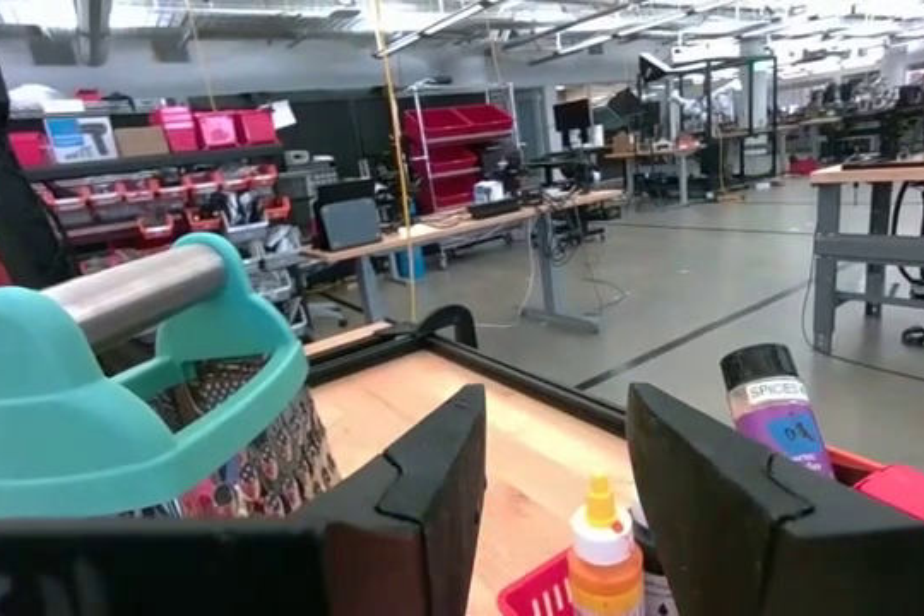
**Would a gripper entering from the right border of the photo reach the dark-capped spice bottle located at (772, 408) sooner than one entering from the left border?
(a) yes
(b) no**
a

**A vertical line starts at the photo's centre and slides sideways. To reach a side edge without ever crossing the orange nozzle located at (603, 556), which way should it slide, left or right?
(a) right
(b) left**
b

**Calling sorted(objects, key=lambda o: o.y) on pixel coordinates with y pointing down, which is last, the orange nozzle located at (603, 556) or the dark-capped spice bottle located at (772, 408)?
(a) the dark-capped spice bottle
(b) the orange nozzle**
b

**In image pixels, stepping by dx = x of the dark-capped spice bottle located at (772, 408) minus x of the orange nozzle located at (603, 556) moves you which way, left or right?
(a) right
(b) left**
a

